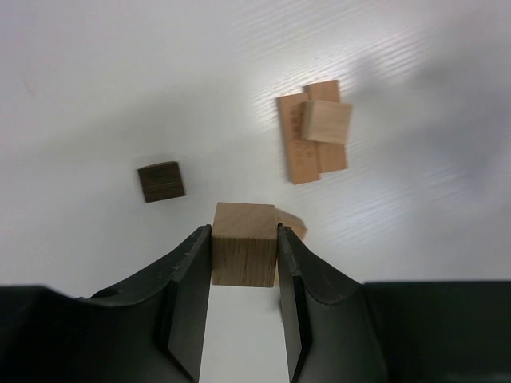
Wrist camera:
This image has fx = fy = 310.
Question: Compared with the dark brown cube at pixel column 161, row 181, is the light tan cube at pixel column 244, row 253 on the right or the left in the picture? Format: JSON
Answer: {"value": "right"}

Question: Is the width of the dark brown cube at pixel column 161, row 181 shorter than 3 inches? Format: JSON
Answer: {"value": true}

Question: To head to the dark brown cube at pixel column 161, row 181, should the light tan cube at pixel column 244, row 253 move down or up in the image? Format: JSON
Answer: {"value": "up"}

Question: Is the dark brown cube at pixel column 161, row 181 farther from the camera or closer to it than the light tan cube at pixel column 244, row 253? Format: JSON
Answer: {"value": "farther"}

